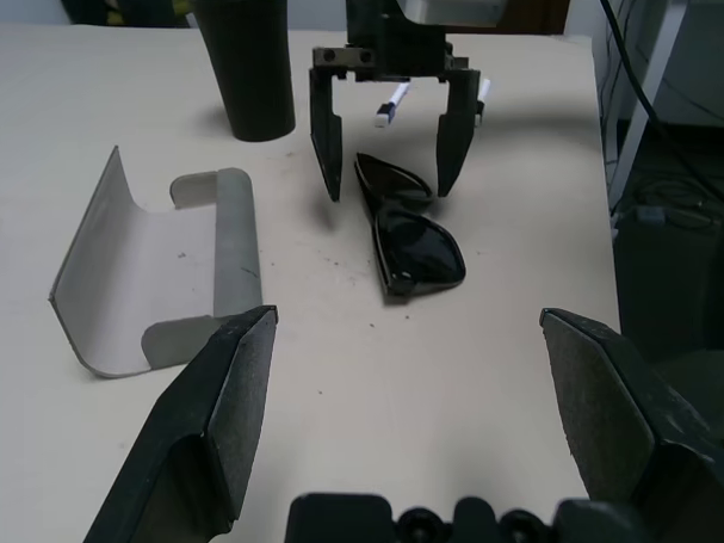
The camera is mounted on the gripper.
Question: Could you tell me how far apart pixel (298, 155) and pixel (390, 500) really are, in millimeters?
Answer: My estimate is 291 mm.

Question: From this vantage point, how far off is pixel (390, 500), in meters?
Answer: The camera is 0.168 m from pixel (390, 500).

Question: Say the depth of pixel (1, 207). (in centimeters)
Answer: That's 35.4 cm.

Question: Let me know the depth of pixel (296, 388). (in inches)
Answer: It's 8.2 in away.

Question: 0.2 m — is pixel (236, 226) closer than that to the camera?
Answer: no

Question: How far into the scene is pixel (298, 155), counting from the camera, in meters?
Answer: Its depth is about 0.389 m.

